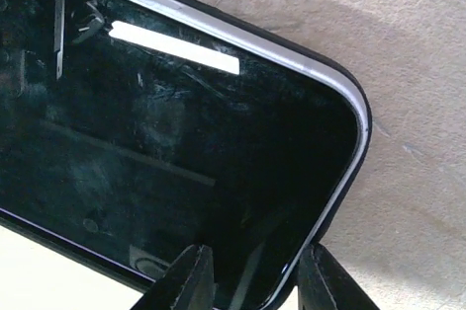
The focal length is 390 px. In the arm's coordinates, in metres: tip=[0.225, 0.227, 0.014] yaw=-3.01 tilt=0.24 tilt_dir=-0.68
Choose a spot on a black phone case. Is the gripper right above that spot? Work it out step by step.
Black phone case: at (32, 232)
Spot straight below the gripper: (256, 265)
Offset right in the picture ≈ -0.062 m
Offset up in the picture ≈ 0.002 m
Picture right, in the arm's axes = (cos(yaw), sin(yaw)) = (cos(-3.01), sin(-3.01)) = (-0.991, -0.131)
Picture up, in the arm's axes = (-sin(yaw), cos(yaw)) = (0.131, -0.991)
Move = offset right * picture right + offset up * picture up = -0.062 * (-0.991, -0.131) + 0.002 * (0.131, -0.991) = (0.062, 0.006) m
New position = tip + move = (0.225, 0.227) + (0.062, 0.006) = (0.287, 0.233) m
Length of the move = sqrt(0.062^2 + 0.006^2) = 0.062 m
Lined up (within 0.02 m)? 0.062 >= 0.02, so no
